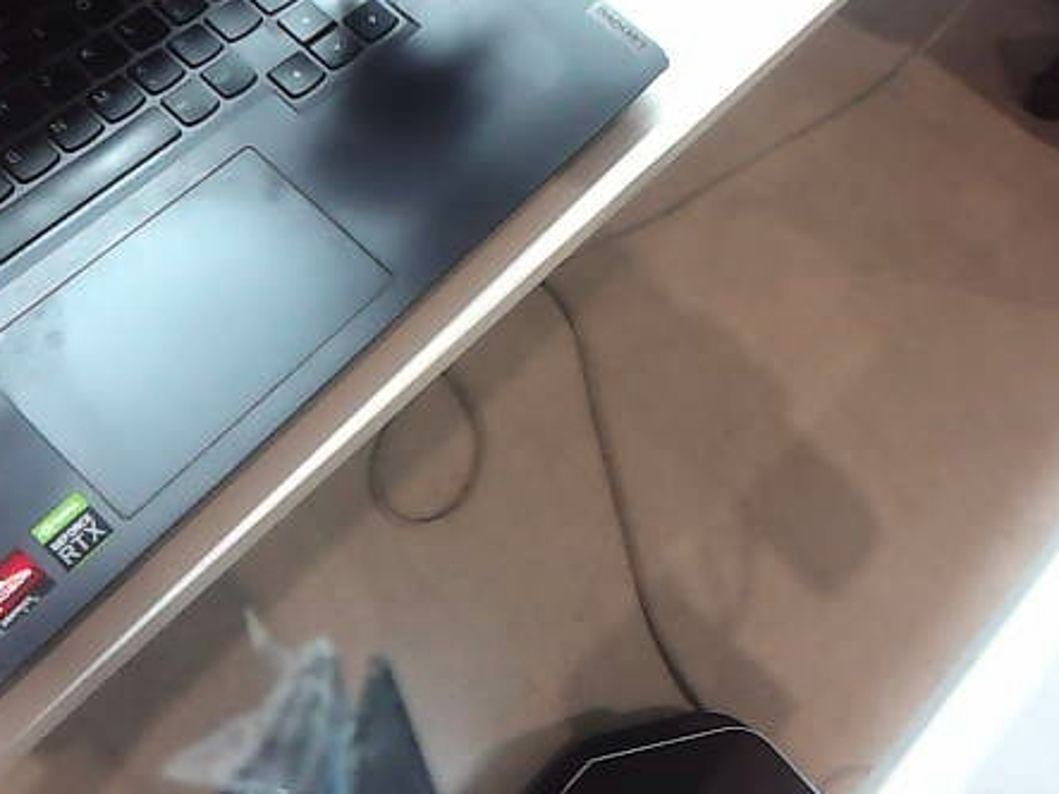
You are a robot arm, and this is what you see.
<question>Poking the laptop so it moves toward the image's vertical centre line: left or right side?</question>
<answer>Left.</answer>
<question>Starting at the middle of the photo, does the path to the touchpad head towards or away from the left border?</question>
<answer>Towards.</answer>
